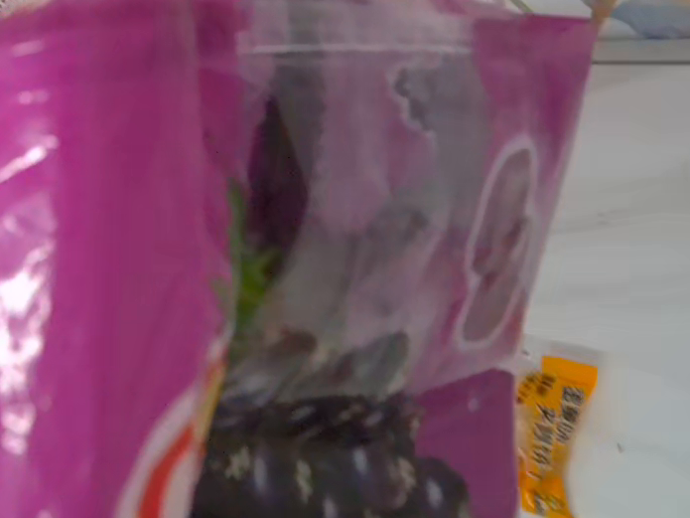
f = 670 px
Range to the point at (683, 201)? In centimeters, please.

58.1 centimeters.

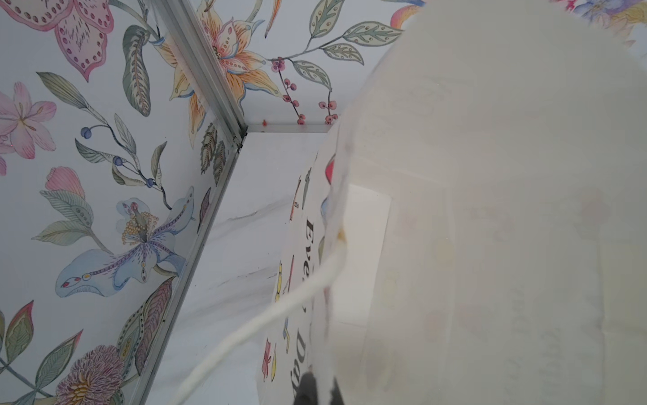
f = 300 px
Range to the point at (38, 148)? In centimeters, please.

30.0 centimeters.

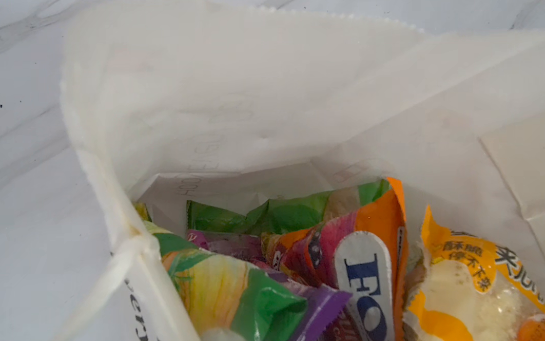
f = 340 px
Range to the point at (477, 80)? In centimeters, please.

14.0 centimeters.

